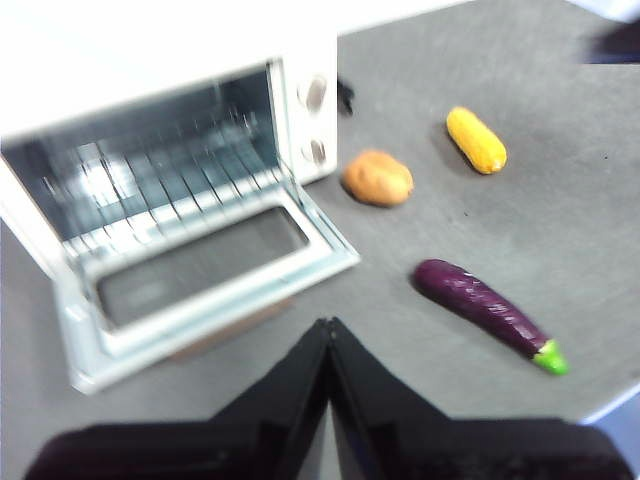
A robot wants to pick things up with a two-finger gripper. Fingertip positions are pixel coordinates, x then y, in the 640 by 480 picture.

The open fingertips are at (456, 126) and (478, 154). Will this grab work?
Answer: No

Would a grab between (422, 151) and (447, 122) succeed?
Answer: No

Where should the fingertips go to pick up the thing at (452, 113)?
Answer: [[447, 145], [509, 158]]

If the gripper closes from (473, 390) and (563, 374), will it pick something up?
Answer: No

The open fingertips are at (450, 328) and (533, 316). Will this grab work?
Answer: Yes

